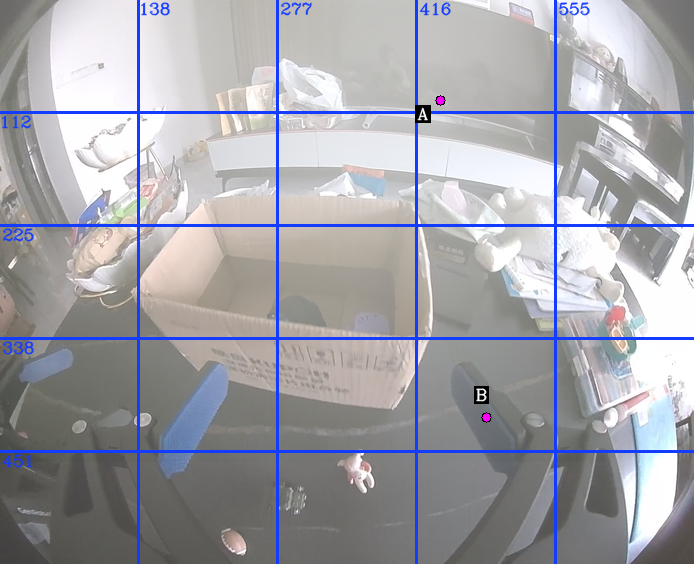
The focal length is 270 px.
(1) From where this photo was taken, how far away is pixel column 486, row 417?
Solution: 72 mm
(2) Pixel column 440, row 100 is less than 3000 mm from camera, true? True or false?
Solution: True
